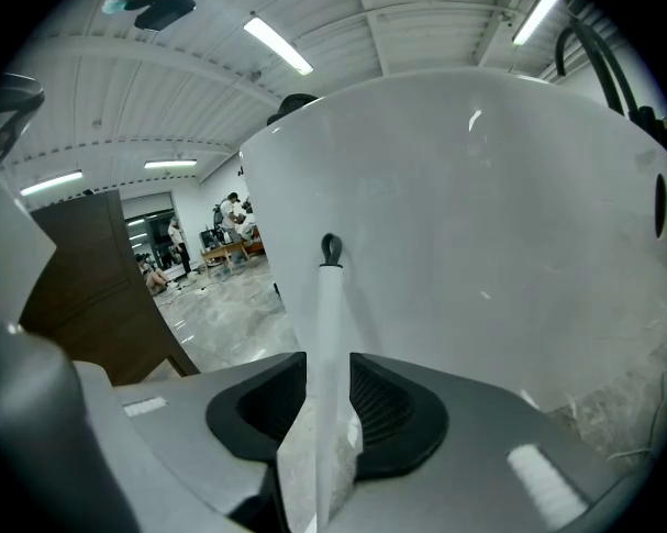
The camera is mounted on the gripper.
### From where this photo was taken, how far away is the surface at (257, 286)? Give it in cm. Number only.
139

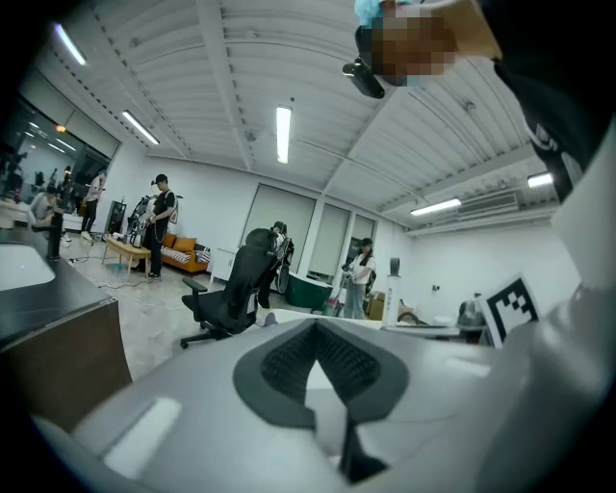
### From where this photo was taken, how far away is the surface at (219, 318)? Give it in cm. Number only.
80

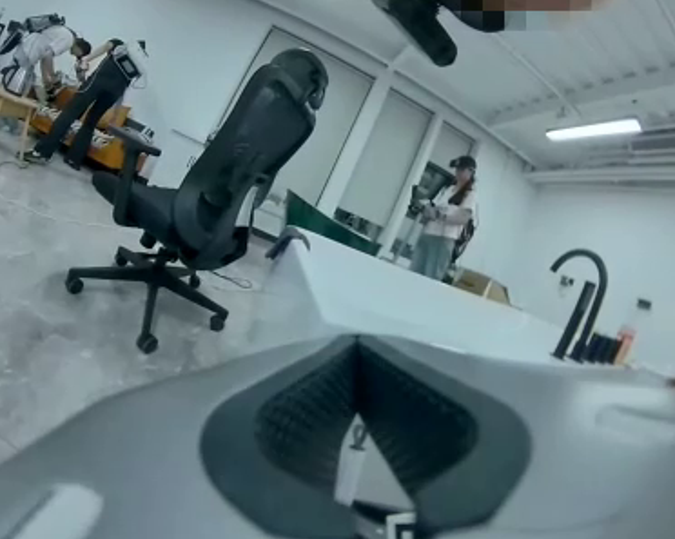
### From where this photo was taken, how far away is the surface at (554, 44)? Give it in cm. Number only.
145

